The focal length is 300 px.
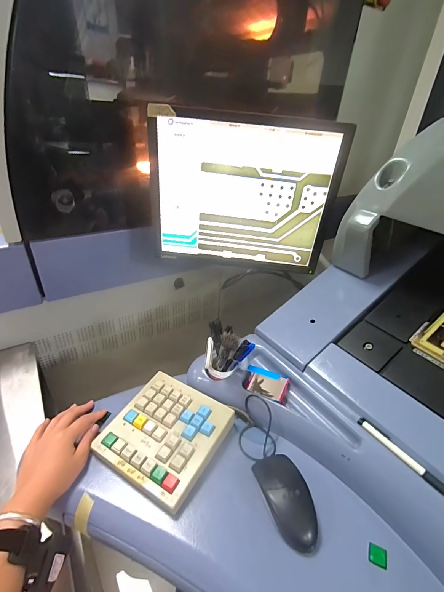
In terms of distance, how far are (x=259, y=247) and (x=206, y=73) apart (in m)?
1.649

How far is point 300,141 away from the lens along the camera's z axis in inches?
21.75

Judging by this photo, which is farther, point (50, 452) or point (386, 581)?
point (50, 452)

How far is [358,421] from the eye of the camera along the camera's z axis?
432mm

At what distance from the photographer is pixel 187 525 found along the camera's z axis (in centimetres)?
39.7

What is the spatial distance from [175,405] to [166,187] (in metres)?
0.421

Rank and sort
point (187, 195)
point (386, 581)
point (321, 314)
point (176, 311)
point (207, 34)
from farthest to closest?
point (207, 34), point (176, 311), point (187, 195), point (321, 314), point (386, 581)

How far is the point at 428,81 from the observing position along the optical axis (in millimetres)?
920

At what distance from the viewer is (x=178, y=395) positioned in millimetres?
505

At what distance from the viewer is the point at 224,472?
439mm

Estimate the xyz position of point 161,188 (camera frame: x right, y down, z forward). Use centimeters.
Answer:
(-12.4, -22.1, 61.9)

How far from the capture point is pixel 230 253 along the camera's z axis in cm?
69.7

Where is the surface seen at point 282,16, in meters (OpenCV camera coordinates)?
(0.255, -1.183, 1.281)

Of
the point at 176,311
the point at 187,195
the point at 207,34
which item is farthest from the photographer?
the point at 207,34

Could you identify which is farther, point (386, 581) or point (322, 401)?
point (322, 401)

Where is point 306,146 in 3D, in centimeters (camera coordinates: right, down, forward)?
(15.6, -27.5, 55.7)

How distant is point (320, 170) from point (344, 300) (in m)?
0.252

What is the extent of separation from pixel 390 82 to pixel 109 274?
1099 millimetres

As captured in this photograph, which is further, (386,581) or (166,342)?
(166,342)

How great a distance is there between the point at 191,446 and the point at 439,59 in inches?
47.88

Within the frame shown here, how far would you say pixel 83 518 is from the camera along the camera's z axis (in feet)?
1.316

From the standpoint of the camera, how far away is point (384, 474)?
395 mm

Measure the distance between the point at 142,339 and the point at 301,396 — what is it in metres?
0.656
